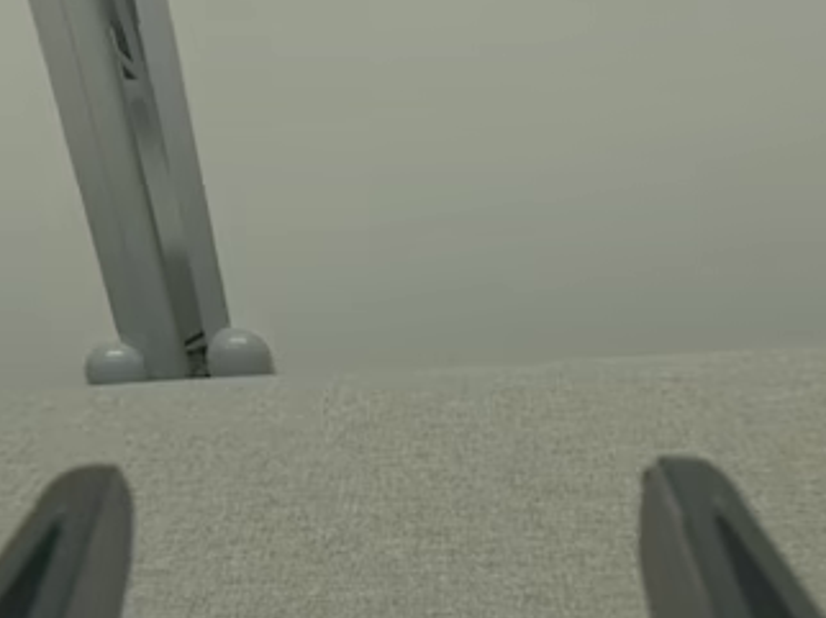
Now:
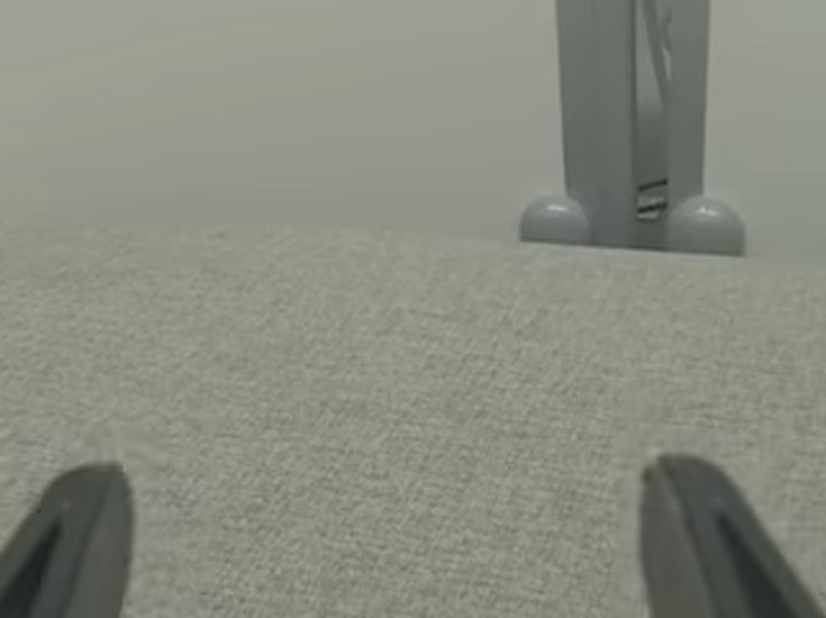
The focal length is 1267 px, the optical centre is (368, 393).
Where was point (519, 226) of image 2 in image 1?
[84, 373]
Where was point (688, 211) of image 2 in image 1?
[223, 341]
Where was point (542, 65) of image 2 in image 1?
[78, 234]
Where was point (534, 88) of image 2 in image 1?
[76, 253]
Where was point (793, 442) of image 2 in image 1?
[185, 501]
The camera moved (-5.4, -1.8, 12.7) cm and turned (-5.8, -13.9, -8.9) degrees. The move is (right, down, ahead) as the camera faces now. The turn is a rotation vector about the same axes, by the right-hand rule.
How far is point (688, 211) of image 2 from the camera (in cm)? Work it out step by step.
Same point in image 1: (223, 341)
Lens distortion: small
Corrected for the turn = (223, 341) rotated by (5.8, 13.9, 8.9) degrees = (551, 213)
Parallax in x = 551 - 688 = -137 px
Pixels from centre = 551 - 368 = 183 px
Depth = (focal length * move right - pixels from centre * move ahead) / parallax = (1267 * (-5.4) - 183 * 12.7) / (-137) = (-6841.8 - 2324.1) / (-137) = -9165.9 / (-137) = 66.9 cm
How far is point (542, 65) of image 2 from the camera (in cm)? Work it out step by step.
Same point in image 1: (78, 234)
Lens distortion: small
Corrected for the turn = (78, 234) rotated by (5.8, 13.9, 8.9) degrees = (425, 87)
Parallax in x = 425 - 542 = -117 px
Pixels from centre = 425 - 368 = 57 px
Depth = (focal length * move right - pixels from centre * move ahead) / parallax = (1267 * (-5.4) - 57 * 12.7) / (-117) = (-6841.8 - 723.9) / (-117) = -7565.7 / (-117) = 64.7 cm
